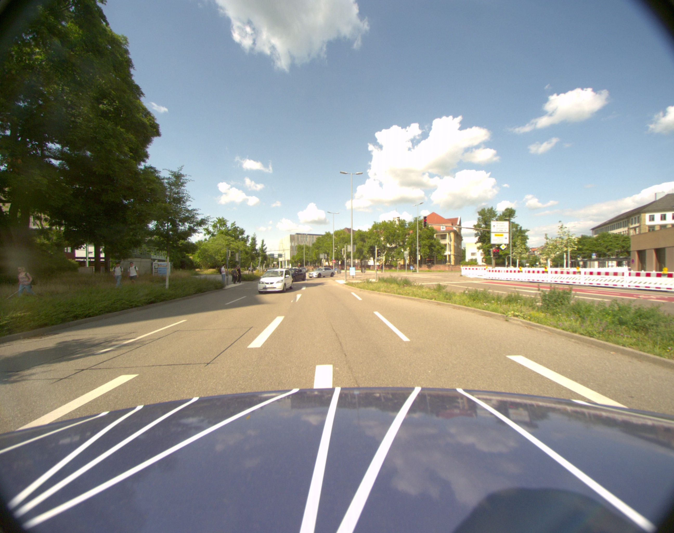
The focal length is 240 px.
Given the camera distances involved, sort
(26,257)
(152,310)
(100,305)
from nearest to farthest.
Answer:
(100,305)
(152,310)
(26,257)

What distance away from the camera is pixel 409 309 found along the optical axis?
864 cm

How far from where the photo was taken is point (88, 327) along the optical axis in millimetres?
7411

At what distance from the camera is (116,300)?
8842 mm

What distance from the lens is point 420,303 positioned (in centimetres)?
959

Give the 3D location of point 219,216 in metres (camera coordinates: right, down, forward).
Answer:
(-32.87, -14.58, 65.73)

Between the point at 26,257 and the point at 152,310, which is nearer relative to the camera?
the point at 152,310

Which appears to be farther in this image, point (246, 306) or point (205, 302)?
point (205, 302)

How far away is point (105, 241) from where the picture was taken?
17.4 metres

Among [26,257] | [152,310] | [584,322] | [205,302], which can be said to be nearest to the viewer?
[584,322]

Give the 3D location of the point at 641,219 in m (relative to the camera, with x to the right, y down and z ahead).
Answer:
(99.66, -16.18, 77.67)

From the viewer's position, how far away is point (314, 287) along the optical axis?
18.4m

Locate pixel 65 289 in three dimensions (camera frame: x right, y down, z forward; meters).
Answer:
(-15.63, 1.14, 13.58)

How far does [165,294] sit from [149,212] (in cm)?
476

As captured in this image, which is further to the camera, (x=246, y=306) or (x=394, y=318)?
(x=246, y=306)

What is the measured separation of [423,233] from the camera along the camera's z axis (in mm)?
79633

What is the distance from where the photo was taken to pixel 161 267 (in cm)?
2571

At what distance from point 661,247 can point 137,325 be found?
38.6m

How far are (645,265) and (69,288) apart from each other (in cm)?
4755

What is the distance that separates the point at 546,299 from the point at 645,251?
3022 cm

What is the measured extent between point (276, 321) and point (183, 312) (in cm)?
478

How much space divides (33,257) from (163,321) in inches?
887

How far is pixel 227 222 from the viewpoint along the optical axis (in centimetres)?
6655
